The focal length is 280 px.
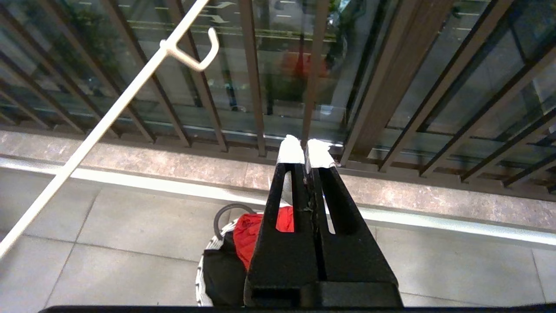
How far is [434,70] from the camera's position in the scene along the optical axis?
1.843 ft

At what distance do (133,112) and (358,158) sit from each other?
72.6cm

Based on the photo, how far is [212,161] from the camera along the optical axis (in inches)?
39.46

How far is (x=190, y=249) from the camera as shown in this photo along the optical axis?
1117mm

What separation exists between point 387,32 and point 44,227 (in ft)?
4.815

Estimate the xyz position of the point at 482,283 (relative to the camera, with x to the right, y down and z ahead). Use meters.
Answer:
(0.763, 0.476, 1.021)

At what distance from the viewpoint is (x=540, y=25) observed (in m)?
0.444

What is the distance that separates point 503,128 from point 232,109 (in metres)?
0.701

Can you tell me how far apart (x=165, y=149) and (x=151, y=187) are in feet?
0.749

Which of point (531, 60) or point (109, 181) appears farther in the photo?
point (109, 181)

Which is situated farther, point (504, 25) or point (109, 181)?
point (109, 181)

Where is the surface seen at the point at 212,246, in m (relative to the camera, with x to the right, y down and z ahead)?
(-0.196, 0.274, 0.842)

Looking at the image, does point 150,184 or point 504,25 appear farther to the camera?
point 150,184

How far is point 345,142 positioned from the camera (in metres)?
0.857

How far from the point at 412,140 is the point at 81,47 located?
876 millimetres

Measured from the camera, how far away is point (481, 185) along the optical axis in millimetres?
866

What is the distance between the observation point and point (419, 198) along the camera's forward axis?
0.910 metres

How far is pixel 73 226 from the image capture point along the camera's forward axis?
117.4cm

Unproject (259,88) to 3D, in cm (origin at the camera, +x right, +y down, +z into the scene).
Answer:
(-4.4, -16.6, 69.4)

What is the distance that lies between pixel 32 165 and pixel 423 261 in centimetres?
167.1

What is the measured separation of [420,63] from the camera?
21.60 inches
